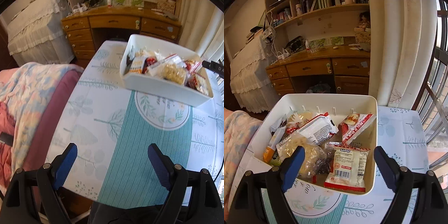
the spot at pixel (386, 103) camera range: 36.0 centimetres
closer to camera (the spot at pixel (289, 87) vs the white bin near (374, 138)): The white bin near (374, 138)
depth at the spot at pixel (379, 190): 18.0 centimetres
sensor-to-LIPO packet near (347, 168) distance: 15.8 centimetres
